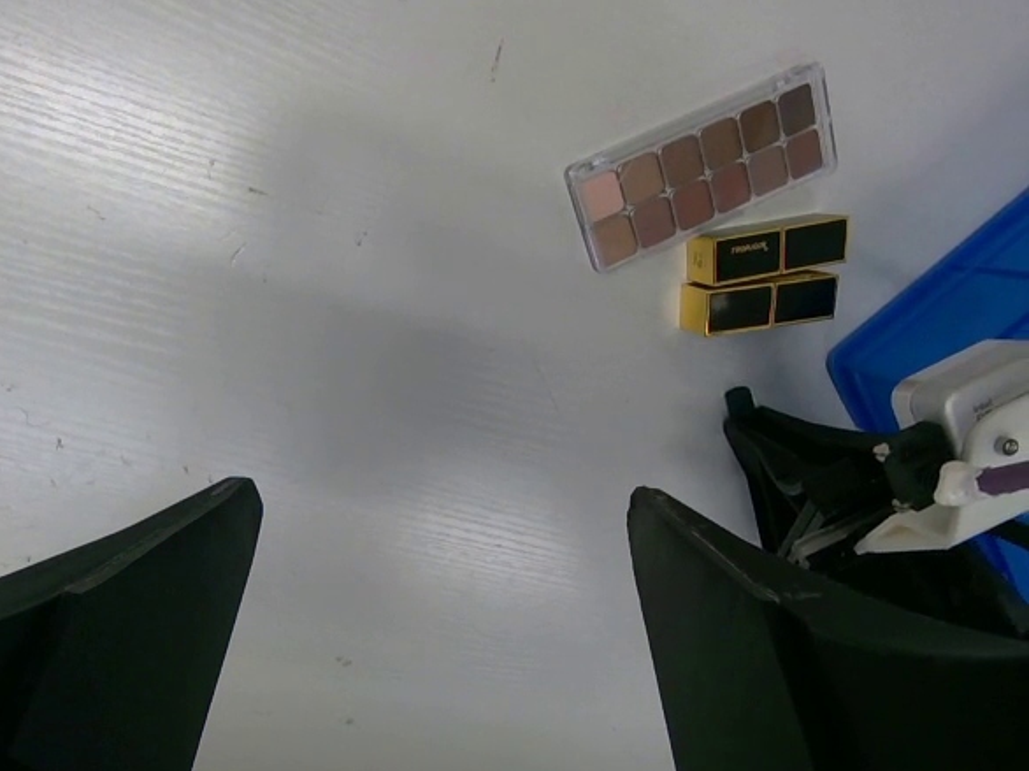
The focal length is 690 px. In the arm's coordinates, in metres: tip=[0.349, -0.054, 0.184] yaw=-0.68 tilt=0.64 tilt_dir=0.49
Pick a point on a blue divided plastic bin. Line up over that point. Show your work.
Blue divided plastic bin: at (968, 301)
Spot straight below the gripper: (348, 350)
Error right in the picture ≈ 0.303 m
Error up in the picture ≈ 0.018 m
Picture right, in the arm's axes = (cos(yaw), sin(yaw)) = (cos(-0.68), sin(-0.68)) = (0.778, -0.629)
Picture up, in the arm's axes = (-sin(yaw), cos(yaw)) = (0.629, 0.778)
Move = error right * picture right + error up * picture up = 0.303 * (0.778, -0.629) + 0.018 * (0.629, 0.778) = (0.247, -0.177) m
Goal = tip + move = (0.349, -0.054) + (0.247, -0.177) = (0.596, -0.231) m
Length of the move = sqrt(0.247^2 + (-0.177)^2) = 0.304 m
Lined up before moving (within 0.02 m)? 0.304 >= 0.02, so no
